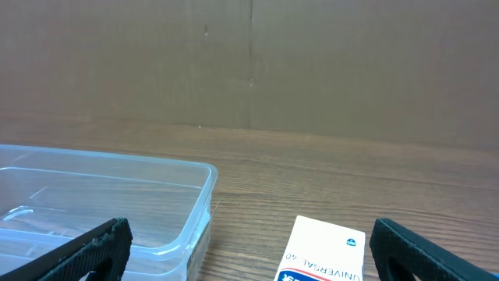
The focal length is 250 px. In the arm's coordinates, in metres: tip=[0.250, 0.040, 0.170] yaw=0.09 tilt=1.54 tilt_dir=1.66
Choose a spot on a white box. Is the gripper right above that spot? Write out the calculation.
White box: at (323, 251)
Going straight down, the gripper lands: below the image
Gap right in the image ≈ 0.082 m
Gap up in the image ≈ 0.116 m
Image right, in the arm's axes = (cos(yaw), sin(yaw)) = (cos(0.09), sin(0.09)) = (0.996, 0.090)
Image up, in the arm's axes = (-sin(yaw), cos(yaw)) = (-0.090, 0.996)
Move = gap right · image right + gap up · image up = 0.082 · (0.996, 0.090) + 0.116 · (-0.090, 0.996) = (0.071, 0.123) m
Goal = tip + move = (0.250, 0.040) + (0.071, 0.123) = (0.321, 0.163) m
Length of the move = √(0.071² + 0.123²) = 0.142 m
Lined up (within 0.02 m)? 0.142 ≥ 0.02, so no
